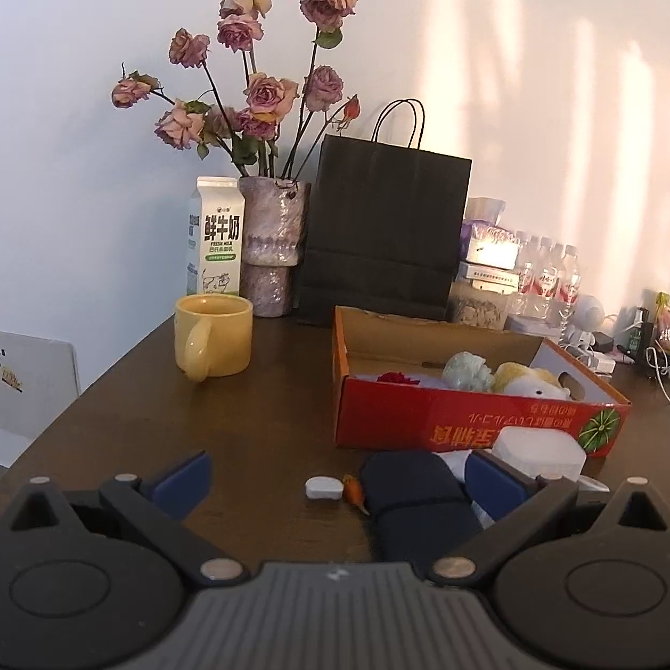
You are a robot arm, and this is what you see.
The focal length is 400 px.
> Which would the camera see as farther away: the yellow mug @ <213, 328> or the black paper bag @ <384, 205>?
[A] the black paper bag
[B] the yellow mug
A
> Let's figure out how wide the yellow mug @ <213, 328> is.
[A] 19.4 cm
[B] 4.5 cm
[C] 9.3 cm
C
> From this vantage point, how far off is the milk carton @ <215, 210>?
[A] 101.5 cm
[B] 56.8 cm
B
